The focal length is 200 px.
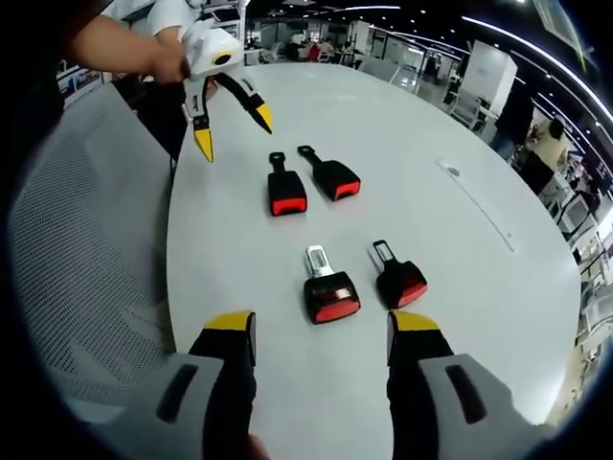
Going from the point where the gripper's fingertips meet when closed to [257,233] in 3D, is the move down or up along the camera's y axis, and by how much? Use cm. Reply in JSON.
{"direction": "up", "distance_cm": 5.8}

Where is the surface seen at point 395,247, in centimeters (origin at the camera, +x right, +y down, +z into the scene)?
(12.2, 2.5, 28.0)

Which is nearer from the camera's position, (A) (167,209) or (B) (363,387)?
(B) (363,387)

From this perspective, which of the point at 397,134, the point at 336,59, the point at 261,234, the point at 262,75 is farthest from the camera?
the point at 336,59

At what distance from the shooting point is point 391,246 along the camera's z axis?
28.0 centimetres

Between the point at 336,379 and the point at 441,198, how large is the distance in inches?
15.75

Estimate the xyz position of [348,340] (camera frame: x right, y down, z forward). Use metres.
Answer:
(0.039, 0.119, 0.195)

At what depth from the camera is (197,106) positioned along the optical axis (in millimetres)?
209

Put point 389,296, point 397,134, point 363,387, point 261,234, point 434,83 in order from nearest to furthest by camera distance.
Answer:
1. point 363,387
2. point 389,296
3. point 261,234
4. point 397,134
5. point 434,83

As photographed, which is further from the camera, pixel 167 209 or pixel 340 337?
pixel 167 209

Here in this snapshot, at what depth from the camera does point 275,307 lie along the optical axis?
0.690ft

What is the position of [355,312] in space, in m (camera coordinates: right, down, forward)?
(0.049, 0.092, 0.211)

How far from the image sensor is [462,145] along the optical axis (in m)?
0.614

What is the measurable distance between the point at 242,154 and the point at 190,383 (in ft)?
1.335

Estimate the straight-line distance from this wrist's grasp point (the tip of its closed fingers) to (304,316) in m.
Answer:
0.089

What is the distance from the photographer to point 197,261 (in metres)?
0.229

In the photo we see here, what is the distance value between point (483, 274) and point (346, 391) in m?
0.312

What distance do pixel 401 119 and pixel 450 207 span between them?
469 millimetres

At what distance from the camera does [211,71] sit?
0.580 ft

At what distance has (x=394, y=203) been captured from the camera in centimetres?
34.0

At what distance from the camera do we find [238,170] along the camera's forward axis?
0.347 metres

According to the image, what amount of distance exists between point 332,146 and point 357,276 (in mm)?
309

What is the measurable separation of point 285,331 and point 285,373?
0.047 meters

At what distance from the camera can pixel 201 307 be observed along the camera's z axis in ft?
0.640

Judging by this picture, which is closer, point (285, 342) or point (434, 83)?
point (285, 342)

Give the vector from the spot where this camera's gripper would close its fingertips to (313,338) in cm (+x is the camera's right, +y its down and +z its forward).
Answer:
(-0.2, 5.2, 6.8)

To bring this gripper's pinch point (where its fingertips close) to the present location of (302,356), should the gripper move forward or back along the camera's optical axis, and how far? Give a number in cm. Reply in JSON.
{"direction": "forward", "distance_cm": 5.5}
